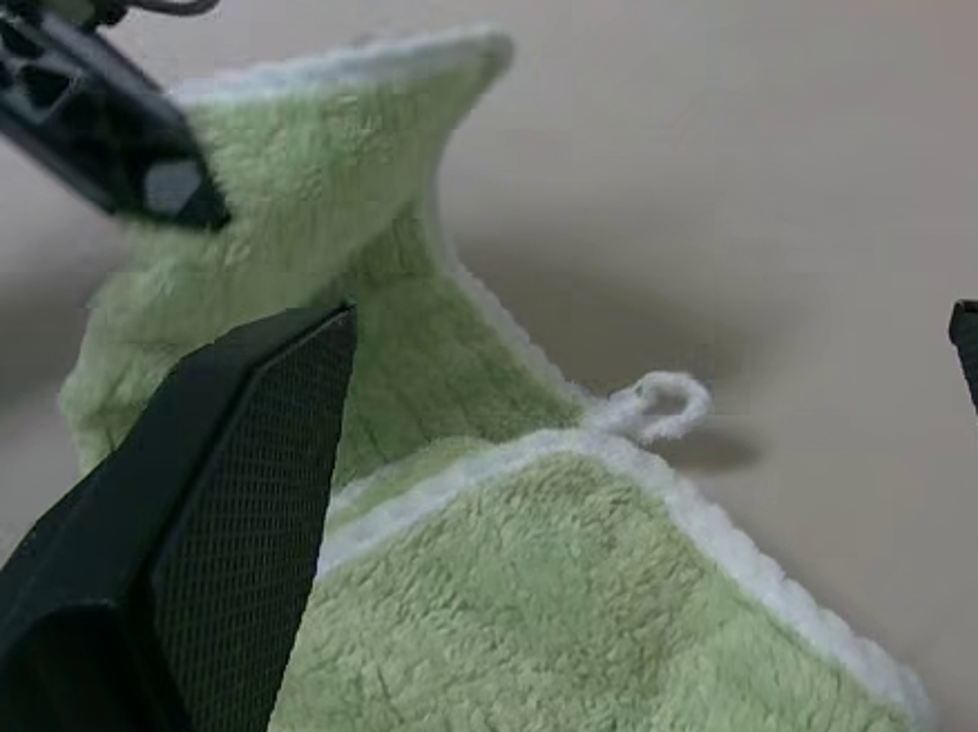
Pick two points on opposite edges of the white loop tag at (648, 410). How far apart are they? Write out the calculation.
True size ~ 1.6 cm
Opposite edges: (634, 385), (664, 437)
Size in the image = sqrt((664 - 634)**2 + (437 - 385)**2) = 60 px
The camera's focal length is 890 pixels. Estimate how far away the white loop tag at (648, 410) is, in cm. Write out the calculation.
Distance = focal length * true size / size in the image = 890 * 1.6 / 60 = 23.7 cm
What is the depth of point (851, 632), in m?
0.175
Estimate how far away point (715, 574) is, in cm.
18.2
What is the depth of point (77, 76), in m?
0.172
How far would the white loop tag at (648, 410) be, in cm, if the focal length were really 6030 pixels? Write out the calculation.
Distance = focal length * true size / size in the image = 6030 * 1.6 / 60 = 160.8 cm
